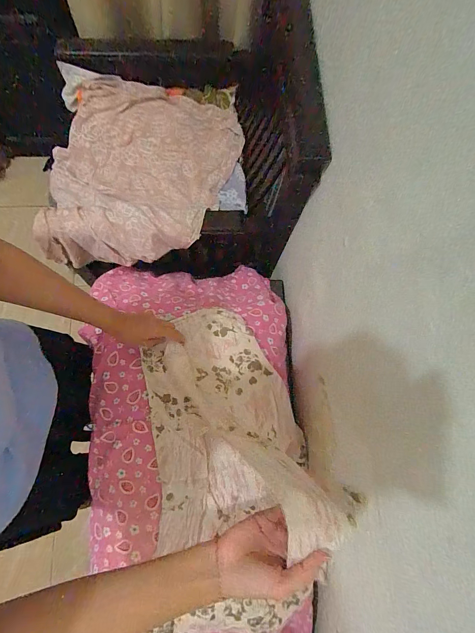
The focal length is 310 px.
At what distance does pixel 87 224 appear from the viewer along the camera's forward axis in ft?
2.484

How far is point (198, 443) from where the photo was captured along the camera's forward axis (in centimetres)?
54.8

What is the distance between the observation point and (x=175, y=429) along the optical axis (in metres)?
0.559

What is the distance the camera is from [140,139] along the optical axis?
98.7 cm

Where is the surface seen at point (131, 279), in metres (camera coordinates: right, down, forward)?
(-0.286, -0.097, 0.819)

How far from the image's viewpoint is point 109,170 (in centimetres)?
98.8

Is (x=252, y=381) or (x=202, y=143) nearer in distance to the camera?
(x=252, y=381)

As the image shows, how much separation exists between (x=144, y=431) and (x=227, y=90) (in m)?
1.086

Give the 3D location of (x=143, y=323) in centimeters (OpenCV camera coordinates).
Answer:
(-17.7, 1.6, 56.4)

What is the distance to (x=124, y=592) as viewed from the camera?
0.879 feet

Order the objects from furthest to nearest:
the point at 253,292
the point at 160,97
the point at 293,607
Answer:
the point at 160,97 > the point at 253,292 > the point at 293,607

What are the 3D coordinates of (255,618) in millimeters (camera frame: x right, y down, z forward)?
(31, 536, 505)

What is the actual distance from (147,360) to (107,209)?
16.82 inches

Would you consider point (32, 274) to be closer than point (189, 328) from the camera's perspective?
Yes

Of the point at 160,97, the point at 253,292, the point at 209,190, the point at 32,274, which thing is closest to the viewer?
the point at 32,274

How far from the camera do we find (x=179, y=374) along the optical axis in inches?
23.14

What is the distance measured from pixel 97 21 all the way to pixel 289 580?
1.500m

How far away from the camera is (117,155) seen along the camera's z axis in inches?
39.13

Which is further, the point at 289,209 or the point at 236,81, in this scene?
the point at 236,81

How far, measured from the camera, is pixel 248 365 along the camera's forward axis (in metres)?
0.629

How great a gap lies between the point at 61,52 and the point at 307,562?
4.784 ft

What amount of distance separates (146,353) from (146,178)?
630mm

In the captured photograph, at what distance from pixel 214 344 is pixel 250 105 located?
31.67 inches
